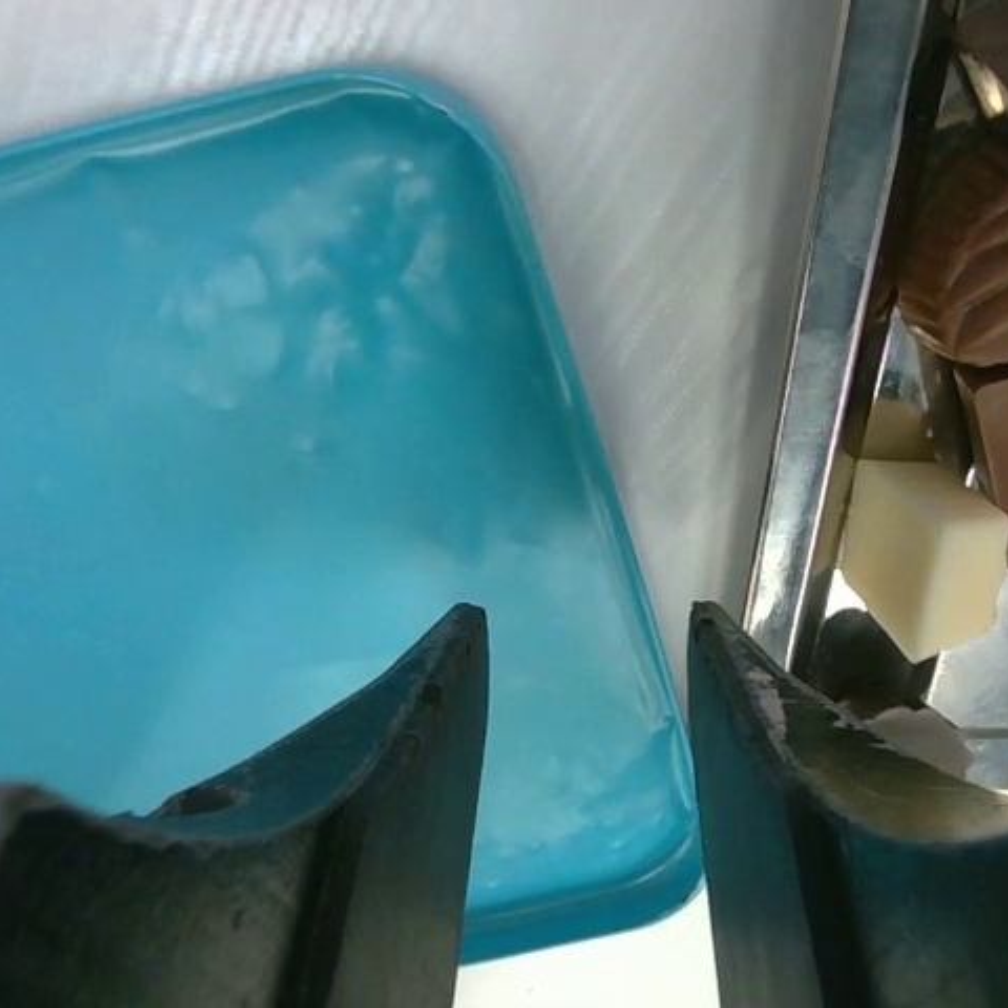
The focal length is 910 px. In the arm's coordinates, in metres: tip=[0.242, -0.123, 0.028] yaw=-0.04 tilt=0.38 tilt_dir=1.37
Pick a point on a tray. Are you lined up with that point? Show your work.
Tray: at (139, 408)
Going straight down, the gripper lands at: (577, 554)
Error right in the picture ≈ -0.070 m
Error up in the picture ≈ 0.032 m
Picture right, in the arm's axes = (cos(yaw), sin(yaw)) = (cos(-0.04), sin(-0.04)) = (0.999, -0.040)
Picture up, in the arm's axes = (-sin(yaw), cos(yaw)) = (0.040, 0.999)
Move = error right × picture right + error up × picture up = -0.070 × (0.999, -0.040) + 0.032 × (0.040, 0.999) = (-0.069, 0.035) m
New position = tip + move = (0.242, -0.123) + (-0.069, 0.035) = (0.173, -0.088) m
Distance to move = √((-0.069)² + 0.035²) = 0.077 m
Lined up (within 0.02 m)? 0.077 ≥ 0.02, so no
